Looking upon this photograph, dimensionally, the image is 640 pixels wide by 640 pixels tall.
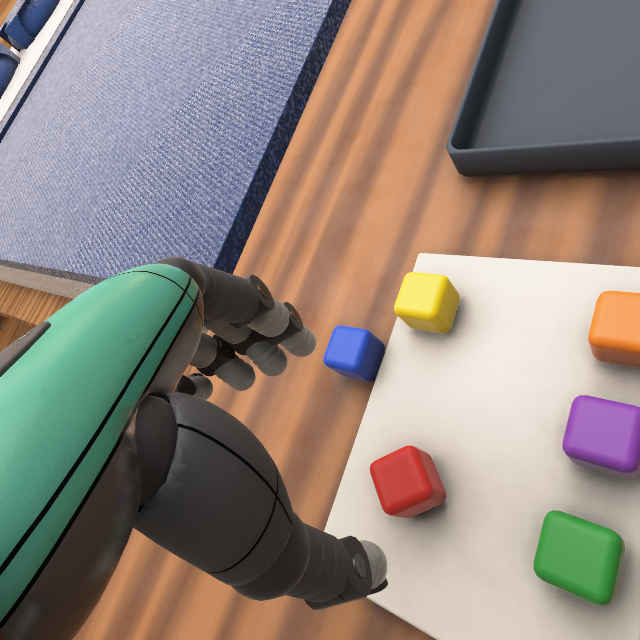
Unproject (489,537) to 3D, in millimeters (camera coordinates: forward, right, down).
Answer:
(227, 80, 103)

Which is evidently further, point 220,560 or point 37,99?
point 37,99

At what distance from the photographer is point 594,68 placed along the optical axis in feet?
0.985

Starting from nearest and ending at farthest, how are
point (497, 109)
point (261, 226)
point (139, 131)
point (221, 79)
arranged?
point (497, 109)
point (261, 226)
point (221, 79)
point (139, 131)

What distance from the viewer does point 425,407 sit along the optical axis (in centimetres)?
26.9

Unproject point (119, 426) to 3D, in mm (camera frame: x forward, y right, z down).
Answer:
(86, -36, 19)

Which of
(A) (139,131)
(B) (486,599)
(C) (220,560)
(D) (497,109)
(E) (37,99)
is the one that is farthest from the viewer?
(E) (37,99)

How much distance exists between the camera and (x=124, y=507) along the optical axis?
8.1 cm

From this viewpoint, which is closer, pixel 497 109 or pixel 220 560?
pixel 220 560

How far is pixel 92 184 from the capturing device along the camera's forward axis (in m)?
1.111

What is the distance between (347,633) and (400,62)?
0.420m

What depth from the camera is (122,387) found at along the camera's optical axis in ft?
0.298

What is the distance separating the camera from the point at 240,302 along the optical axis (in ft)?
0.540

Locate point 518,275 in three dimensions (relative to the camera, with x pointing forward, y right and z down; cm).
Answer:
(27.0, 11.2, -2.5)

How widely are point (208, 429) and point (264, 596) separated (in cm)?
4.7

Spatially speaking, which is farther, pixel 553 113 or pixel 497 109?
pixel 497 109

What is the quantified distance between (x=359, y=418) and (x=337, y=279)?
0.107 m

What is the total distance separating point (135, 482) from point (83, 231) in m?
1.090

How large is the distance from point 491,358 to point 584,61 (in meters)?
0.207

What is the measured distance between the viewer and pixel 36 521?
0.221 feet

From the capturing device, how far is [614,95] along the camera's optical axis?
286 millimetres

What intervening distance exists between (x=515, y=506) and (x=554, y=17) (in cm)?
32.5

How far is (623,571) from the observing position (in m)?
0.196
